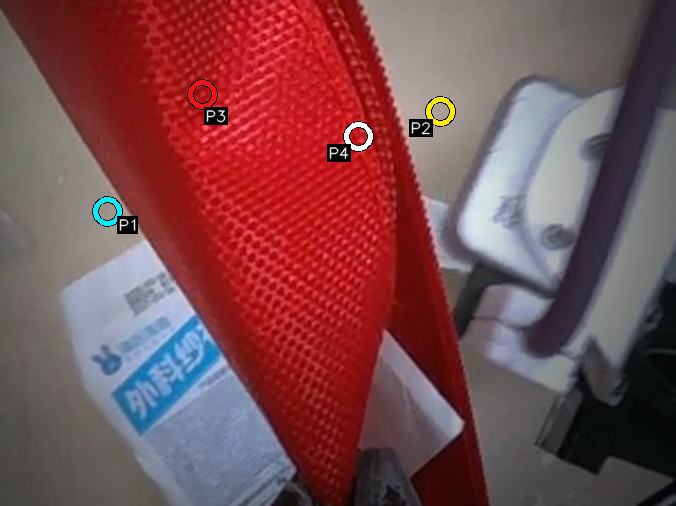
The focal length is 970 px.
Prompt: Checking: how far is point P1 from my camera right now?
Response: around 13.6in

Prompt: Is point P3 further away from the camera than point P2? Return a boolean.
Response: false

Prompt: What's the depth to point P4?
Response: around 4.4in

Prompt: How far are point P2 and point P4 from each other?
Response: around 11.4in

